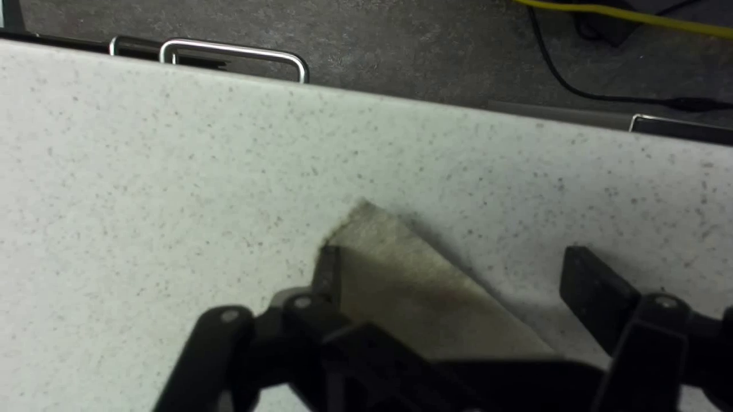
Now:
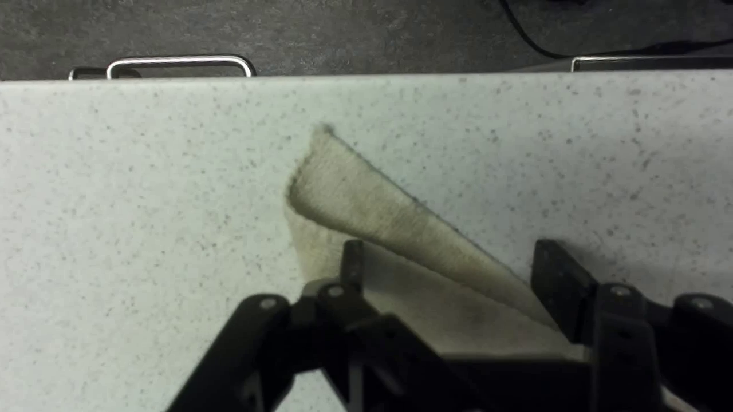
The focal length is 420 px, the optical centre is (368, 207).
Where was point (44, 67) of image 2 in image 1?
[72, 23]
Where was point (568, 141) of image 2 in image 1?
[633, 200]
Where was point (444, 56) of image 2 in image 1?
[471, 76]
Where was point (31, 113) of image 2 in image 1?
[101, 87]
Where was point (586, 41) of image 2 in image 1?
[612, 83]
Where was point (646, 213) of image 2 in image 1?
[696, 282]
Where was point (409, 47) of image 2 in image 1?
[437, 62]
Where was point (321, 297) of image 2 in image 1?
on the gripper
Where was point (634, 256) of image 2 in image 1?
hidden
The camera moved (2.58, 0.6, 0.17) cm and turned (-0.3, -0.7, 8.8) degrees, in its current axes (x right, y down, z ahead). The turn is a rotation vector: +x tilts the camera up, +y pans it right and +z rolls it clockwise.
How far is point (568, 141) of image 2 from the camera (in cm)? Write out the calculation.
Match in image 1: (633, 200)
Lens distortion: small
Without the rotation = (633, 200) rotated by (0.3, 0.7, -8.8) degrees = (636, 157)
Shift in x = 636 - 568 = 68 px
Pixels from centre = 636 - 368 = 268 px
Depth = (focal length * move right - pixels from centre * move ahead) / shift = (420 * 2.58 - 268 * 0.17) / 68 = (1083.6 - 45.56) / 68 = 1038.04 / 68 = 15.3 cm
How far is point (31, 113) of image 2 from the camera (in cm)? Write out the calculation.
Match in image 1: (101, 87)
Lens distortion: small
Without the rotation = (101, 87) rotated by (0.3, 0.7, -8.8) degrees = (93, 127)
Shift in x = 93 - 31 = 62 px
Pixels from centre = 93 - 368 = -275 px
Depth = (focal length * move right - pixels from centre * move ahead) / shift = (420 * 2.58 - (-275) * 0.17) / 62 = (1083.6 - (-46.75)) / 62 = 1130.35 / 62 = 18.2 cm
